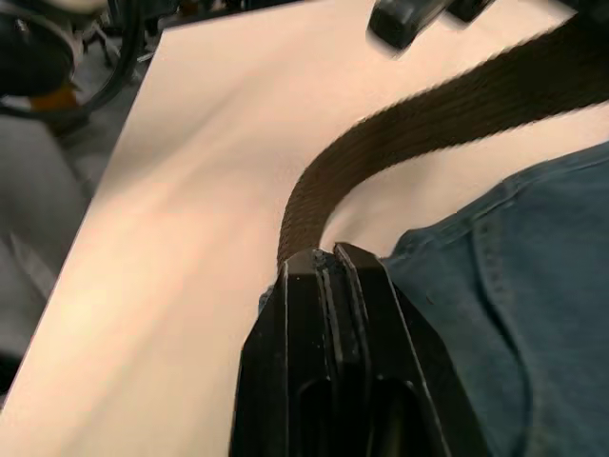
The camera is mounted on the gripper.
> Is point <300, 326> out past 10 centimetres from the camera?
no
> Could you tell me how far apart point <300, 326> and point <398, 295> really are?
about 2.0 centimetres
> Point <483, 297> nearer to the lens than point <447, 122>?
no
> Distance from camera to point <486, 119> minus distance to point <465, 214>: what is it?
about -7.6 centimetres
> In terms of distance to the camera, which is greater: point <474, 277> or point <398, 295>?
point <474, 277>
